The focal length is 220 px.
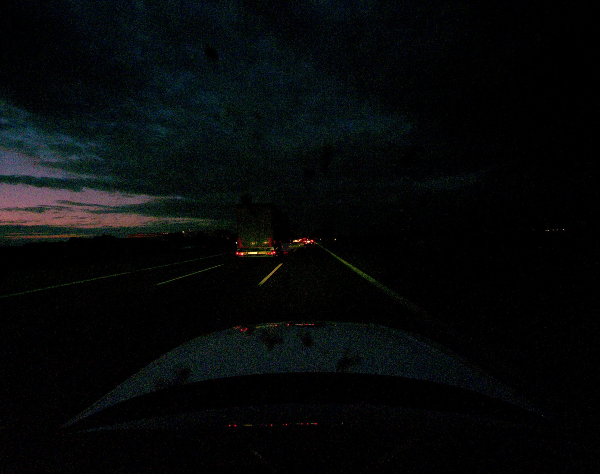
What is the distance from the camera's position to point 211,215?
544 inches

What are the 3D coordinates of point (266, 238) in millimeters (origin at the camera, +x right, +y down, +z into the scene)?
(-2357, 196, 14074)

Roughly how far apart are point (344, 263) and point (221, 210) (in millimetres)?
8103

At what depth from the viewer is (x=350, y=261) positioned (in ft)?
46.5

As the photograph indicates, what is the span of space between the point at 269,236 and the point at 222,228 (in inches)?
118

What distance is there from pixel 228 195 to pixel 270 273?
21.0 ft

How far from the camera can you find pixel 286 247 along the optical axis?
25.0m

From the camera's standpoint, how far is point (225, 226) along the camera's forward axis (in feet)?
45.7

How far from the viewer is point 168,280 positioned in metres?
8.71

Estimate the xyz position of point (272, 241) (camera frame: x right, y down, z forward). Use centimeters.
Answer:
(-206, 41, 1464)

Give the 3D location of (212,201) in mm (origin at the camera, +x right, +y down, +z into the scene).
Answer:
(-5551, -2045, 13624)

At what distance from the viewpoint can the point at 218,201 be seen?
13.8 m

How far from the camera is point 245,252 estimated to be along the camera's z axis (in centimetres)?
1505

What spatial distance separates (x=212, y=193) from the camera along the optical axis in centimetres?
1349

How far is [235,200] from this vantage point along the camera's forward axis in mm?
14079
